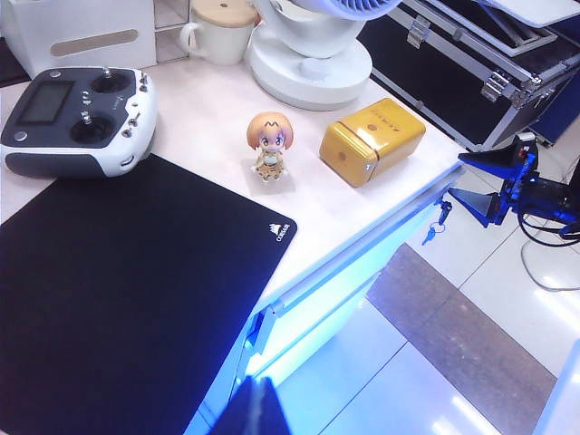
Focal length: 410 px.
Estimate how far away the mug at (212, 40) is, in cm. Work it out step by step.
True span ≈ 10.7 cm
Endpoints: (179, 37), (247, 45)
Span in pixels = sqrt((247 - 179)^2 + (45 - 37)^2) = 68 px
Distance from the camera = focal length * true span / span in pixels = 410 * 10.7 / 68 = 64.5 cm
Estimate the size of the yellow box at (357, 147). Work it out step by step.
True span ≈ 14.4 cm
Endpoints: (329, 165), (410, 114)
Span in pixels = sqrt((410 - 329)^2 + (165 - 114)^2) = 96 px
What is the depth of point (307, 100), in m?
0.64
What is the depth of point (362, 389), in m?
1.16
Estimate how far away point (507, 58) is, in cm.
154.4
